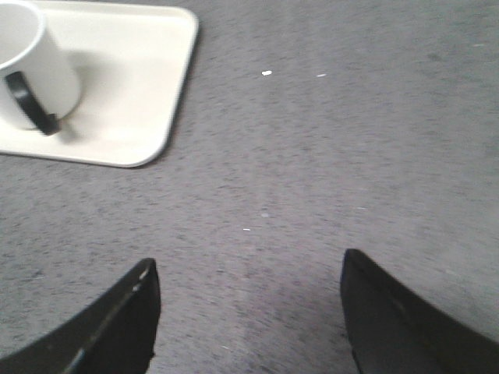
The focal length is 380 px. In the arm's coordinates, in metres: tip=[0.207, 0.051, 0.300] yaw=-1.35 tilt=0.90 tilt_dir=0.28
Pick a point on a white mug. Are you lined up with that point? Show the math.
White mug: at (40, 89)
Going straight down, the gripper lands at: (278, 357)
Error right in the picture: about -0.200 m
Error up in the picture: about 0.217 m
Picture right, in the arm's axes = (cos(yaw), sin(yaw)) = (cos(-1.35), sin(-1.35)) = (0.219, -0.976)
Picture up, in the arm's axes = (-sin(yaw), cos(yaw)) = (0.976, 0.219)
Move = error right * picture right + error up * picture up = -0.200 * (0.219, -0.976) + 0.217 * (0.976, 0.219) = (0.168, 0.243) m
Target = tip + move = (0.207, 0.051) + (0.168, 0.243) = (0.375, 0.294) m
Length of the move = sqrt(0.168^2 + 0.243^2) = 0.295 m
Lined up (within 0.02 m)? 0.295 >= 0.02, so no
